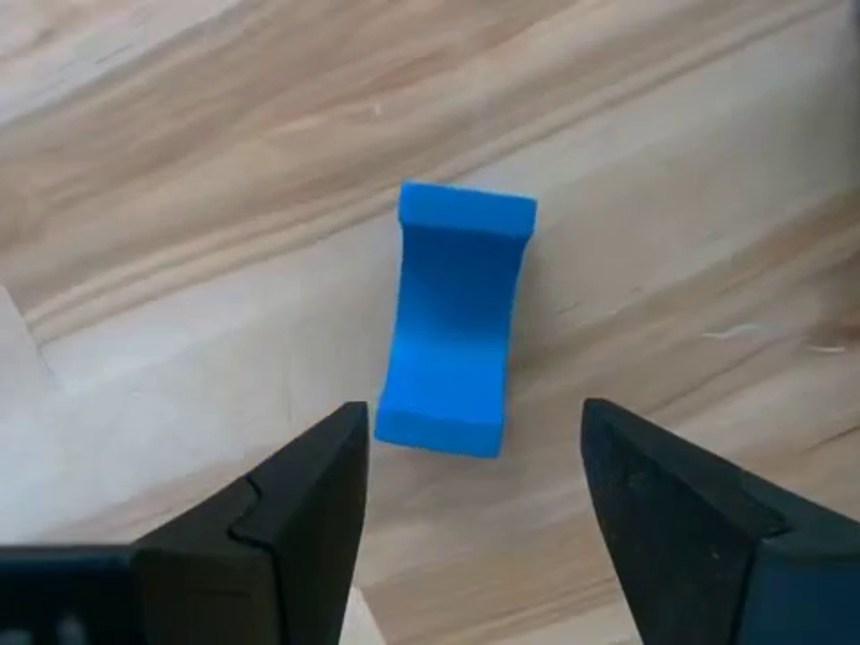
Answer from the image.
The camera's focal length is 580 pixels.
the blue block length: 6 centimetres
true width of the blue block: 3 centimetres
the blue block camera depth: 14 centimetres
